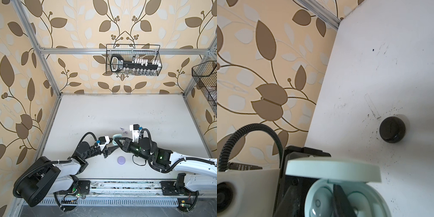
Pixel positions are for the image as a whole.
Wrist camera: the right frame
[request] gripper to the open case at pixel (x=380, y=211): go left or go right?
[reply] right
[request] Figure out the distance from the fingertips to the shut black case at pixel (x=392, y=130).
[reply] around 23.3 cm
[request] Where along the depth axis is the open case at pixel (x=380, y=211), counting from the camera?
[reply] around 8.1 cm
